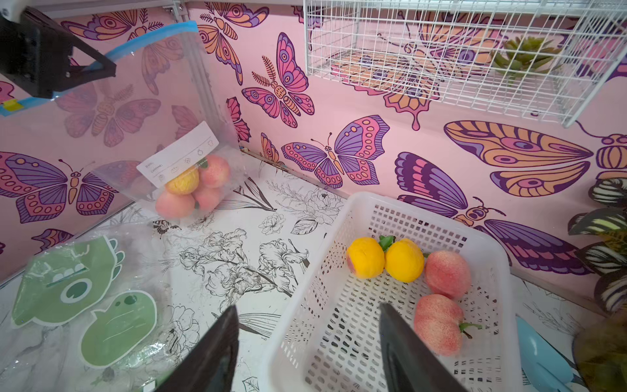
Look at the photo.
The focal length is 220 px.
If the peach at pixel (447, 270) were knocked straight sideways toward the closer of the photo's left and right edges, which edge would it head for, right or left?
right
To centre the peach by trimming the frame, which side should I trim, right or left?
left
